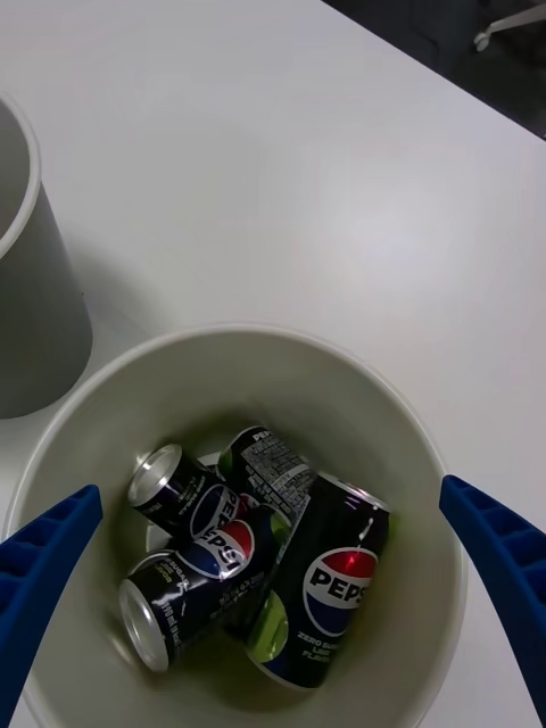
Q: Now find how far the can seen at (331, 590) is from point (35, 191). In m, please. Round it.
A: Just about 0.28 meters.
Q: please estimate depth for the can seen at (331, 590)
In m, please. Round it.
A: Estimated at 0.23 meters.
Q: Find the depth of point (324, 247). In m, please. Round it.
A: Roughly 0.55 meters.
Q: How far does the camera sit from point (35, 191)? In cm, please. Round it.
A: Roughly 25 centimeters.
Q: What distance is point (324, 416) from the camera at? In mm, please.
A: Roughly 301 millimeters.
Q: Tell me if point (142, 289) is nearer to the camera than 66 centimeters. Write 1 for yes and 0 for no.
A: 1
